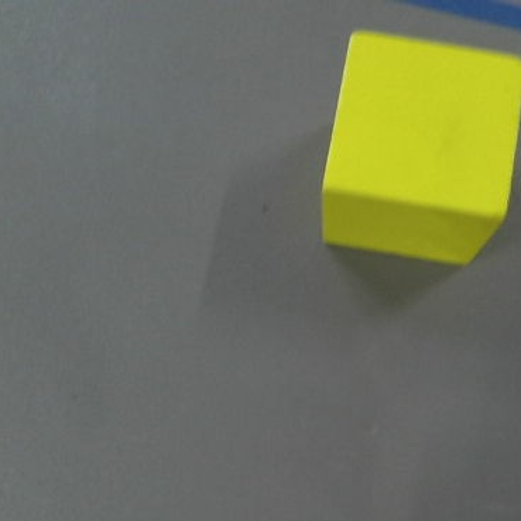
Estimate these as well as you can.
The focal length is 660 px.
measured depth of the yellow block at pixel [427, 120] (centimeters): 18
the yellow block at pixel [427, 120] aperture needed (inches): 2
